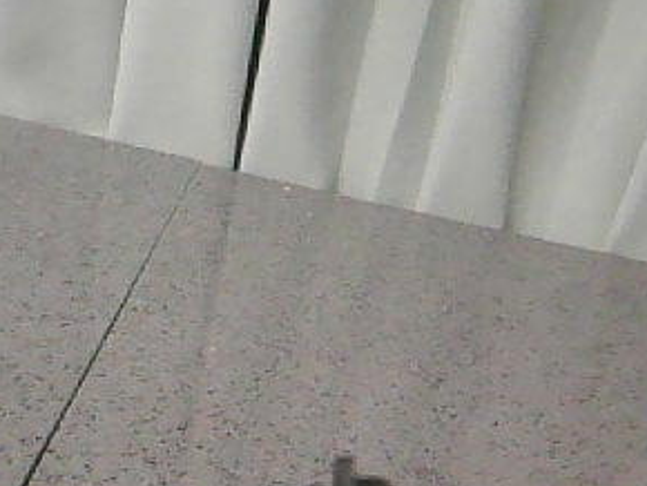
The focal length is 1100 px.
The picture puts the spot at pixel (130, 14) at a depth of 28.1in.
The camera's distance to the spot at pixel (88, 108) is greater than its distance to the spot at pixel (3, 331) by 9.3in.
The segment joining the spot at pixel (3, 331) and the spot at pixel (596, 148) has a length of 16.0in.
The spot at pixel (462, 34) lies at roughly 27.6in from the camera.
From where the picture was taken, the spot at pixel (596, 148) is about 28.7in away.
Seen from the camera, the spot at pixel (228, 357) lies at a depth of 21.0in.
